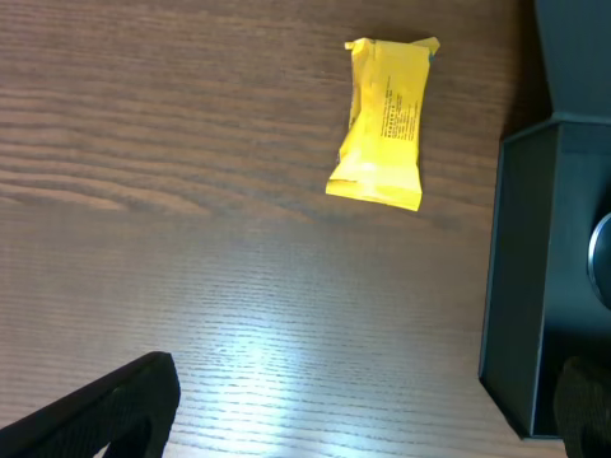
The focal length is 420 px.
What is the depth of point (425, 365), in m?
0.312
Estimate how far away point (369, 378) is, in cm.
31.1
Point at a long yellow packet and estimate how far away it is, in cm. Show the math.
Location: (374, 177)
Edges: (372, 201), (393, 42)
Apparent size = sqrt((393 - 372)^2 + (201 - 42)^2) = 160 px
True size: about 10.5 cm
Depth = focal length * true size / apparent size = 420 * 10.5 / 160 = 27.6 cm
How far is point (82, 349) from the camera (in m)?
0.302
